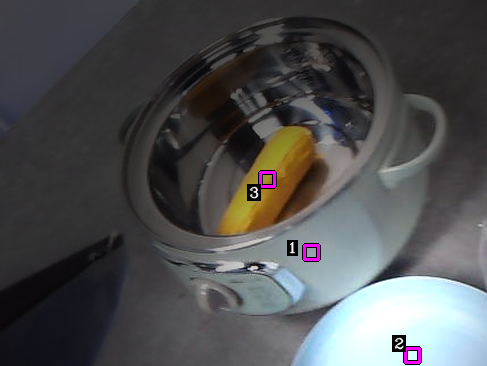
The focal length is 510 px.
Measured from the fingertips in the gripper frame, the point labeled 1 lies 0 in right, 5 in down and 8 in forward.
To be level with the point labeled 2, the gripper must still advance 7 in.
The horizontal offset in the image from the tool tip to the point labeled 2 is 3 in right.
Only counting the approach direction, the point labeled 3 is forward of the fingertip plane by 11 in.
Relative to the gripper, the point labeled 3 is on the left.
